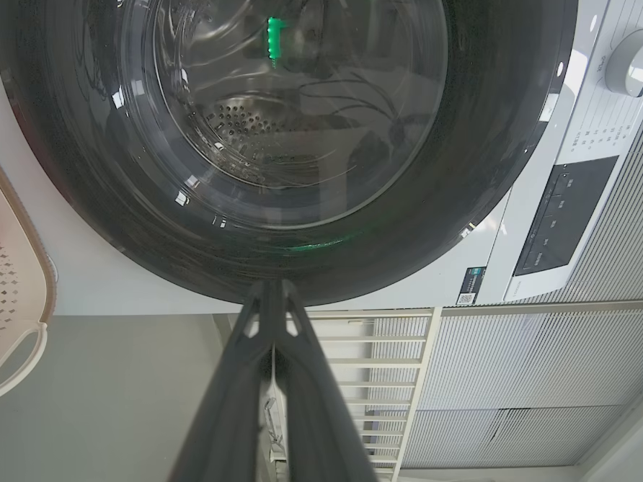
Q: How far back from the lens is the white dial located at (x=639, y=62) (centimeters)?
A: 38.1 cm, roughly.
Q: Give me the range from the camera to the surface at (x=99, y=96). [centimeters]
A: Roughly 30.8 cm.
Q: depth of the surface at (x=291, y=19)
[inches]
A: It's roughly 13.5 in from the lens.
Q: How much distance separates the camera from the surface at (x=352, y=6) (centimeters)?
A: 33.3 cm.
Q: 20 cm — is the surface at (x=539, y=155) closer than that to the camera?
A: No.
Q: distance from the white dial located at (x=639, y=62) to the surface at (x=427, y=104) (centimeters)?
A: Roughly 22.1 cm in a straight line.
